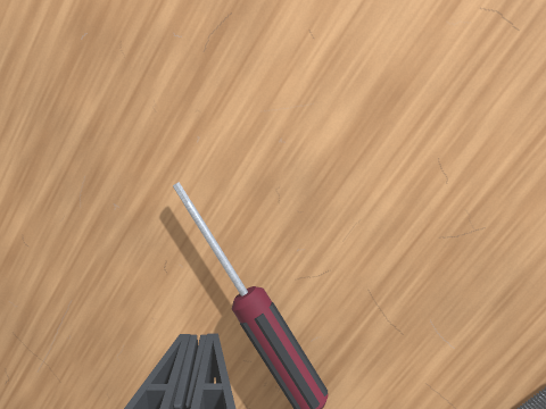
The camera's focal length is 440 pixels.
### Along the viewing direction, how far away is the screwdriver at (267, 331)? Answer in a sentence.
The screwdriver at (267, 331) is at a depth of 20.2 cm.

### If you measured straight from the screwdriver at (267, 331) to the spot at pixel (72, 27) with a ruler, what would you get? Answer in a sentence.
Between the screwdriver at (267, 331) and the spot at pixel (72, 27), the distance is 16.5 cm.

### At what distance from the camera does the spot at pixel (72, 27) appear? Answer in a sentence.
From where the picture was taken, the spot at pixel (72, 27) is about 20.1 cm away.

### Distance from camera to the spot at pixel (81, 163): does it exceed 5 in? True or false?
true

